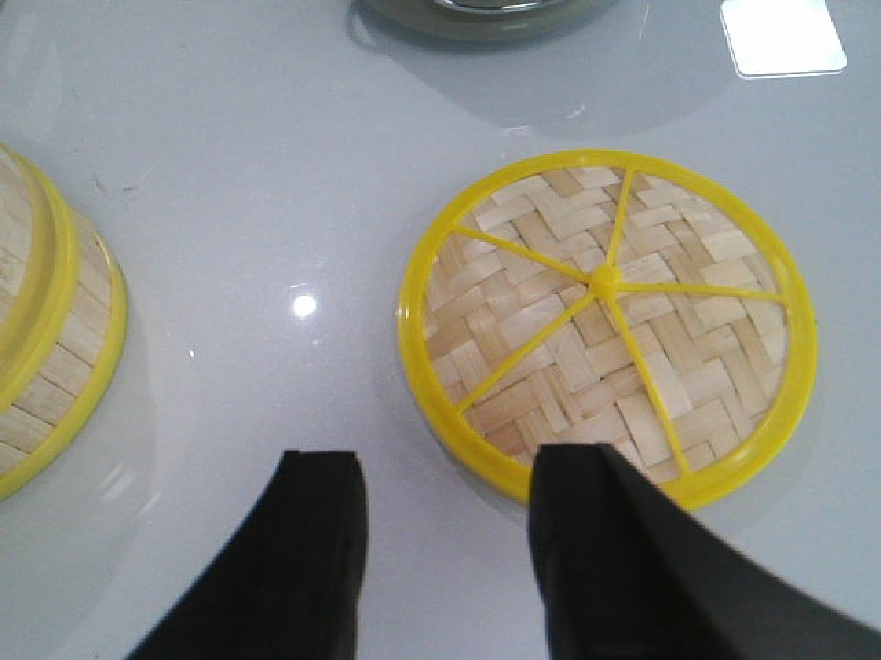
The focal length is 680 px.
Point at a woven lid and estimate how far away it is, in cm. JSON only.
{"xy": [607, 316], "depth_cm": 34.7}
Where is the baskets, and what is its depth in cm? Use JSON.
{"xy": [48, 345], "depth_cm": 34.5}
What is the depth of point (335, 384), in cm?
38.4
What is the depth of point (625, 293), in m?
0.352
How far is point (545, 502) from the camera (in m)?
0.100
